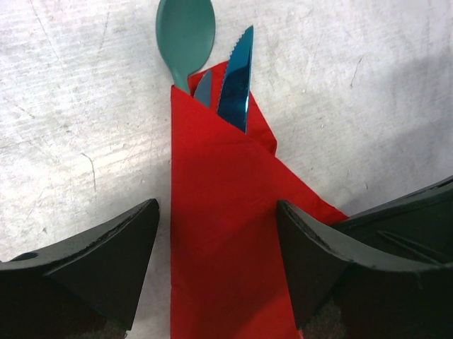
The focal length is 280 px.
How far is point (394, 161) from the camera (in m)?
0.193
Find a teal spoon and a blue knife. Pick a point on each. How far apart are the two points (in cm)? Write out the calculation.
Teal spoon: at (185, 21), depth ≈ 15.3 cm
Blue knife: at (233, 104), depth ≈ 16.3 cm
Difference in the image plane ≈ 5.2 cm
Depth difference = 16.3 - 15.3 = 1.0 cm
Total distance = √(difference in the image plane² + depth difference²) = √(5.2² + 1.0²) = 5.3 cm
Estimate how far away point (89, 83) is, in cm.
14.6
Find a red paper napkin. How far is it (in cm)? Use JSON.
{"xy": [230, 294], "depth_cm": 15.4}
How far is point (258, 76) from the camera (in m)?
0.169
